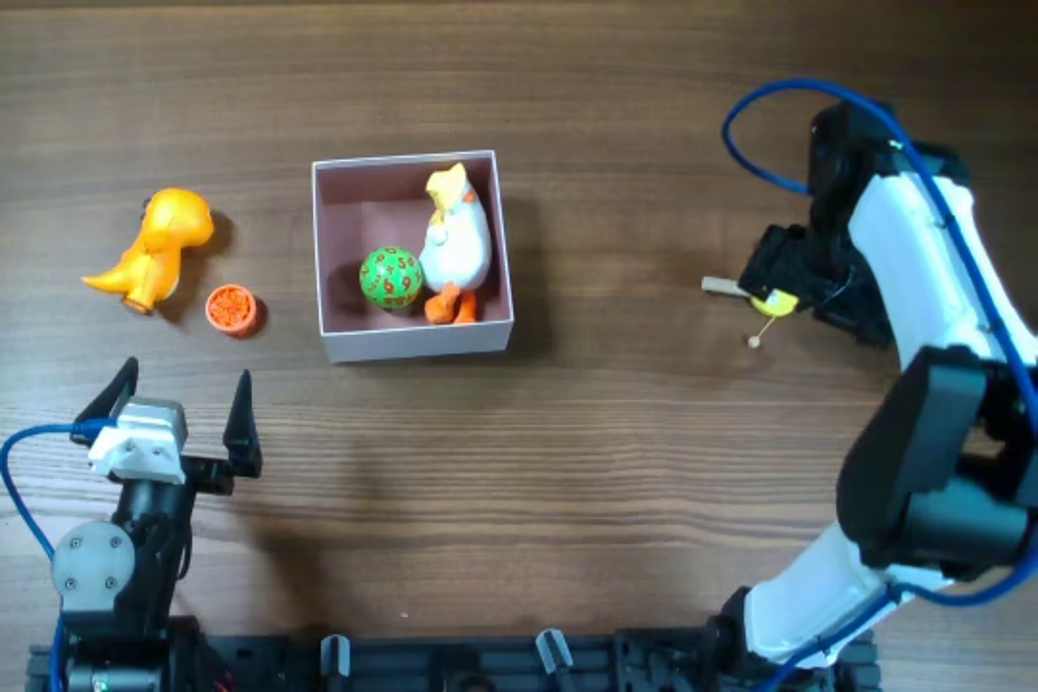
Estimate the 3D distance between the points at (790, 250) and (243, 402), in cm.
50.5
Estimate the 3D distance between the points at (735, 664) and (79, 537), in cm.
50.6
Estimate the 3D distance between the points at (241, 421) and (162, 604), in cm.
15.0
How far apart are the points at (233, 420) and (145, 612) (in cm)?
15.8
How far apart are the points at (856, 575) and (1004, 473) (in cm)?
10.5
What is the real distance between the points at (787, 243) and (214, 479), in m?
0.55
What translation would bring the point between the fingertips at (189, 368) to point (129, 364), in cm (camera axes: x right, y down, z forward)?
-4.8, -0.3, -0.9
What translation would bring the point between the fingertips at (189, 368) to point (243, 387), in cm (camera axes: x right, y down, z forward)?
5.0, 1.5, -2.0
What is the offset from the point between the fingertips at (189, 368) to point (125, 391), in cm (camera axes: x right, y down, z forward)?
-5.4, 2.0, -0.1
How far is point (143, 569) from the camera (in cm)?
61.1
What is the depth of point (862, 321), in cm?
75.4
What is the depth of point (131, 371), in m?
0.75
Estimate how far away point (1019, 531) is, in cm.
47.5
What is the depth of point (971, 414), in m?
0.46
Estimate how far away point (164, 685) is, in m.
0.63
